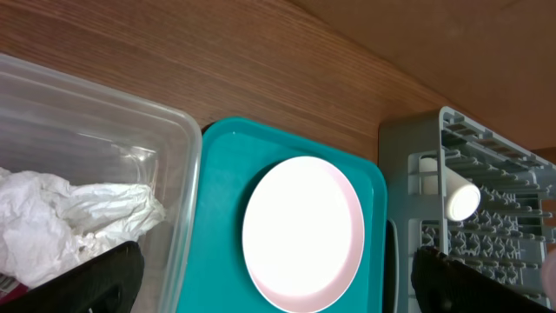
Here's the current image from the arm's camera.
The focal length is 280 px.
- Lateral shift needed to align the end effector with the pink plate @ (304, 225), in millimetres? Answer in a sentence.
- The side offset from the fingertips to the pink plate @ (304, 225) works out to 33 mm to the right.
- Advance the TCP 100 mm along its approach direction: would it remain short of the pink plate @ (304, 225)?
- yes
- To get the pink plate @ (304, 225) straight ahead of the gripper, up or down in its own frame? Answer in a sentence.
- In gripper coordinates, pointing straight at the pink plate @ (304, 225) requires the gripper to move down.
